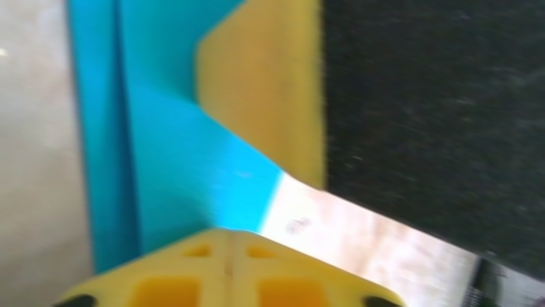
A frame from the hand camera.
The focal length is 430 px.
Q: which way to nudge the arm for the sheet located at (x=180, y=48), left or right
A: left
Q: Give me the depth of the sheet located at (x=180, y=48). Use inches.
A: 4.2
